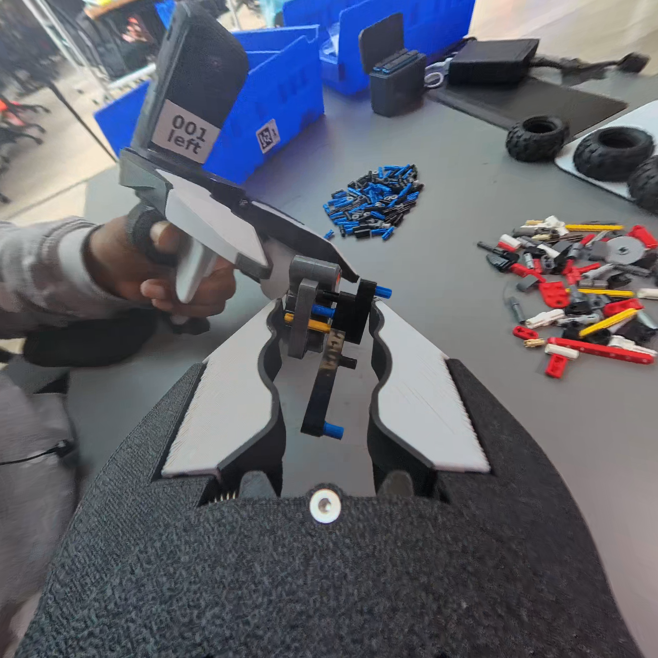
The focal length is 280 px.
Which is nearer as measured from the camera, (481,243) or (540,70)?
(481,243)

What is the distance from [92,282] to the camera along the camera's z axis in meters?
0.23

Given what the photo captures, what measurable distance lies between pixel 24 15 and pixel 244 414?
6.27m

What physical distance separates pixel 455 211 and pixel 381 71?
0.886 feet

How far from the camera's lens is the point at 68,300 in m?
0.24

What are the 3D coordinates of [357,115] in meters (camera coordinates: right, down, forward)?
(0.046, -0.343, 0.444)

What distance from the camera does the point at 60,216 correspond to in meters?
2.12

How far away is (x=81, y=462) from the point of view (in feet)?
0.78

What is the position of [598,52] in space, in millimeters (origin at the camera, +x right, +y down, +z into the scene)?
(1596, -1634, 1632)

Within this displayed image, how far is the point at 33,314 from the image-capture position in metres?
0.26

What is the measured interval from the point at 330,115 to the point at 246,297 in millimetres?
378

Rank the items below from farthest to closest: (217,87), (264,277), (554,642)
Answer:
(217,87), (264,277), (554,642)

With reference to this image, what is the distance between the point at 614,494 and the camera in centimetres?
15.2

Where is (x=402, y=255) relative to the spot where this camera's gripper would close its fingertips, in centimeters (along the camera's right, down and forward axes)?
(7.4, -5.9, 12.2)

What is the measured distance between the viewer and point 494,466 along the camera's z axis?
0.06m

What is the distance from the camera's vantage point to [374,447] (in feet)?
0.25

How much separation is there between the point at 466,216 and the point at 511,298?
0.361 feet

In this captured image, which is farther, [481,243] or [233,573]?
[481,243]

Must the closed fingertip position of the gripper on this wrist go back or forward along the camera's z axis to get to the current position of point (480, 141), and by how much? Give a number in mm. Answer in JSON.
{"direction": "forward", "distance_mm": 188}

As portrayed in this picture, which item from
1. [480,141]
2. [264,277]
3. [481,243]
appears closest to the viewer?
[264,277]

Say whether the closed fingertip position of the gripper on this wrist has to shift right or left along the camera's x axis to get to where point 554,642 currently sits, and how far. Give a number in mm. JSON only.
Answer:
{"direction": "right", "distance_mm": 31}

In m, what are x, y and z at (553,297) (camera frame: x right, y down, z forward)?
(0.174, -0.024, 0.214)

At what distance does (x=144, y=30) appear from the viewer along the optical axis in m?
2.15

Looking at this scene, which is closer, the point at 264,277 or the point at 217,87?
the point at 264,277

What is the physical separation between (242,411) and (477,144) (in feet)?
1.38

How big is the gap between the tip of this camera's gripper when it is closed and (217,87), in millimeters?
166

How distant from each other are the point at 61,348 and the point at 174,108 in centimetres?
26.7
